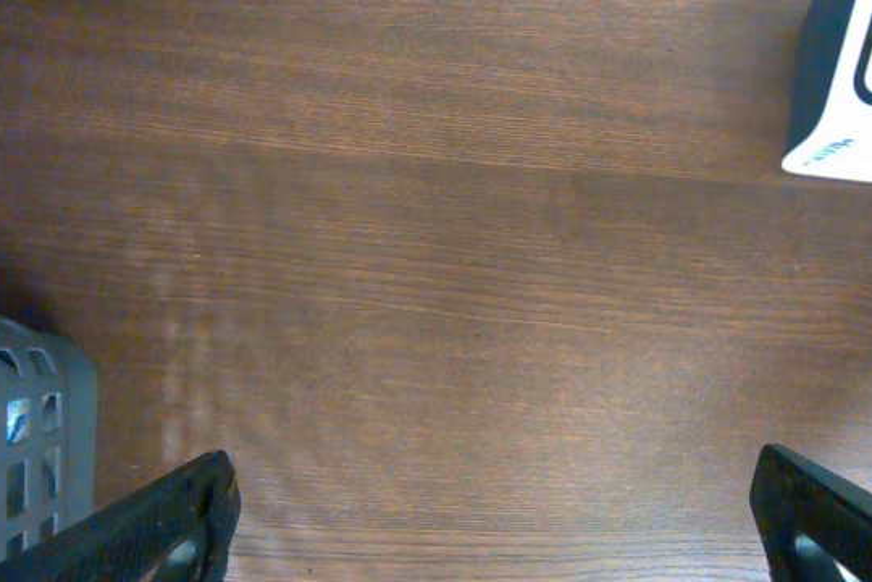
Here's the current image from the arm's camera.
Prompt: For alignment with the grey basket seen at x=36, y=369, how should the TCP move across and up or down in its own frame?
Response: 25.9 centimetres to the left and 9.4 centimetres down

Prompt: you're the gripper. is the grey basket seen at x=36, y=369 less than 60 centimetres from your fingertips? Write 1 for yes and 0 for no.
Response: 1

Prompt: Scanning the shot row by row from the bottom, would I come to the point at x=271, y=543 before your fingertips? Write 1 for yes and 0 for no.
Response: 1

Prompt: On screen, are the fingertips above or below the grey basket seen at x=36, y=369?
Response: below

